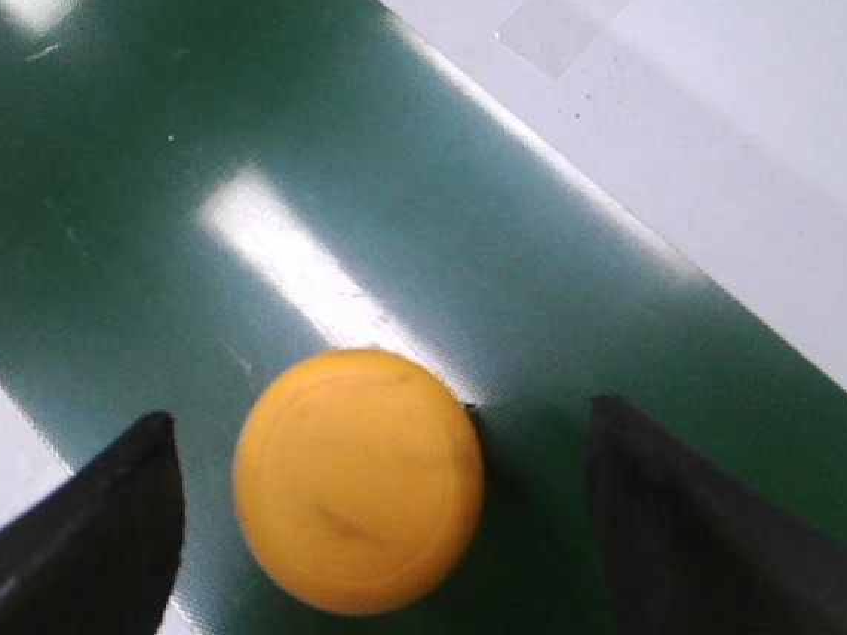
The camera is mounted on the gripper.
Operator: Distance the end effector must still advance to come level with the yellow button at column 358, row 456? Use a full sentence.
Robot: Looking down the gripper's axis, the fingertips are behind the yellow button at column 358, row 456 by 0.7 cm.
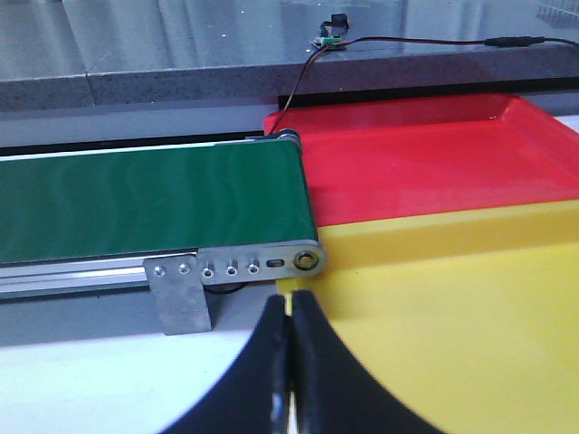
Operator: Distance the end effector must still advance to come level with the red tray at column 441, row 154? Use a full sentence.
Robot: Looking down the gripper's axis, the fingertips are behind the red tray at column 441, row 154 by 40.8 cm.
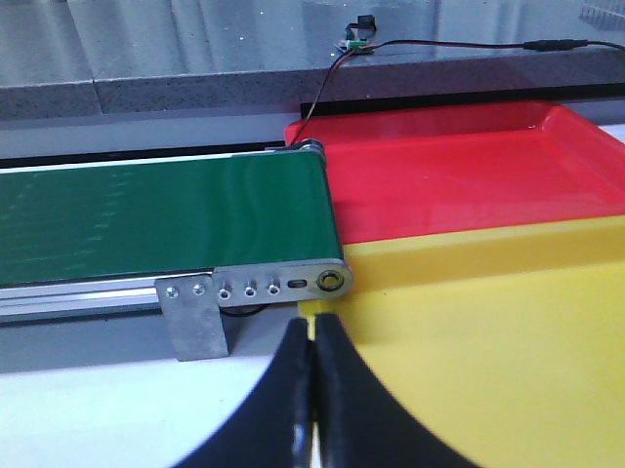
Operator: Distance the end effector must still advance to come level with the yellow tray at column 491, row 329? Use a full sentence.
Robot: Looking down the gripper's axis, the fingertips are behind the yellow tray at column 491, row 329 by 17.7 cm.
